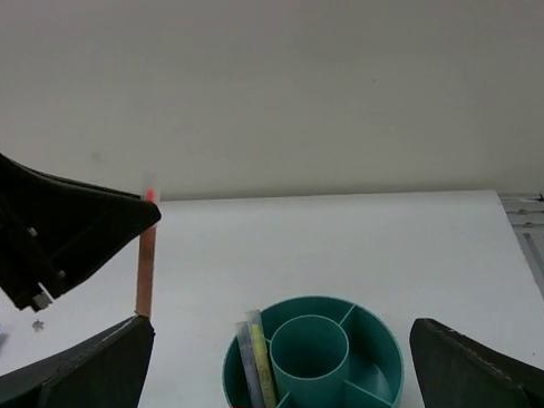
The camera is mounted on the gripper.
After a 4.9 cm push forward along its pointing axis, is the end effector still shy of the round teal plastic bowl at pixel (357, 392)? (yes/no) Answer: Yes.
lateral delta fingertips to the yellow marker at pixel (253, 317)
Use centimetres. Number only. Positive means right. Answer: -2.2
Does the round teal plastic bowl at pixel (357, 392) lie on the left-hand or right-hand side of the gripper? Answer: right
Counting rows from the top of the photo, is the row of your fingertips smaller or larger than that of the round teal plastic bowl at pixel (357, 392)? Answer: Smaller.
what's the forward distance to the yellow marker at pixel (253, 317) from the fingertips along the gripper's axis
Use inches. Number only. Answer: 5.3
